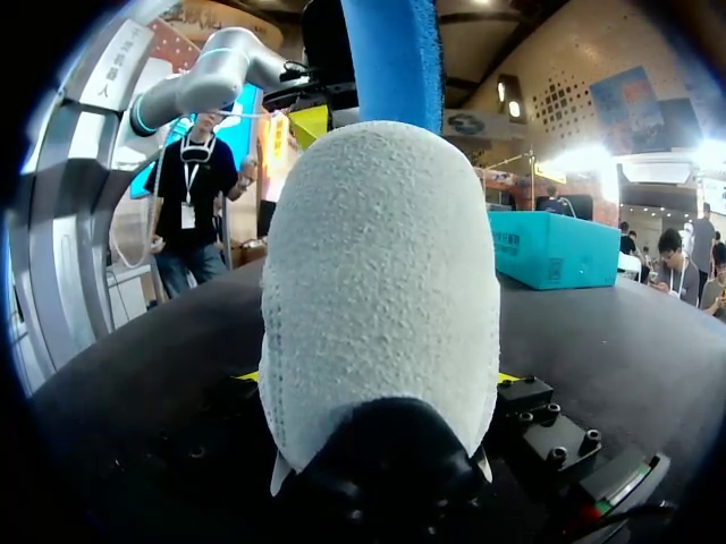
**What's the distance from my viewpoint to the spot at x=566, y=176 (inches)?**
154.6 inches

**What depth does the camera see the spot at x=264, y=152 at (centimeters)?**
380.1 centimeters

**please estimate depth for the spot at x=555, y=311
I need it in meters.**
0.270 meters

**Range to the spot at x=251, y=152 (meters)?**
1.182 meters

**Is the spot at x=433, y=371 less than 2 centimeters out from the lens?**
No

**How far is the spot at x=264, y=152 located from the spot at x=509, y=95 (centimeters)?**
604.6 centimeters

